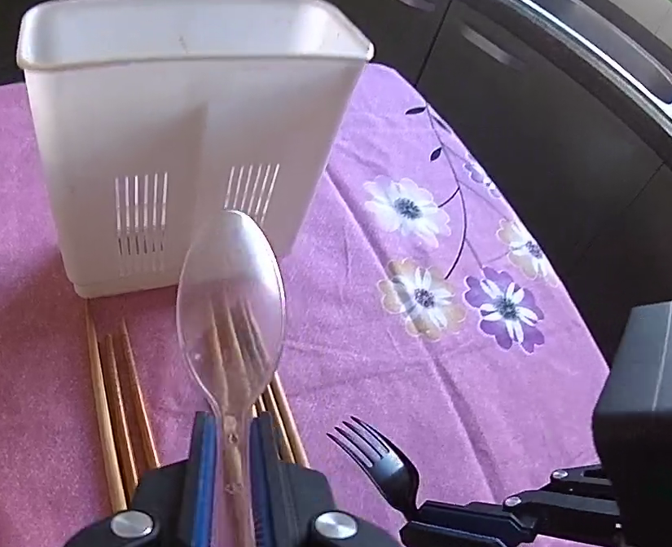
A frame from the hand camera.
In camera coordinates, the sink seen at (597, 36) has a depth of 90 centimeters.
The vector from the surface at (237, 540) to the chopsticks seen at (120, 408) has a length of 9 centimeters.
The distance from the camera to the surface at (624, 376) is 12 centimeters.
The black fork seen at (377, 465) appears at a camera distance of 23 centimeters.
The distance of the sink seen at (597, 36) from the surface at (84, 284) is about 110 centimeters.
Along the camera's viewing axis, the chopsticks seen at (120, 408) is 23 centimeters out.
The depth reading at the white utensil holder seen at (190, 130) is 19 centimeters.
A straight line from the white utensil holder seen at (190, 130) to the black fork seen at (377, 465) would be 17 centimeters long.
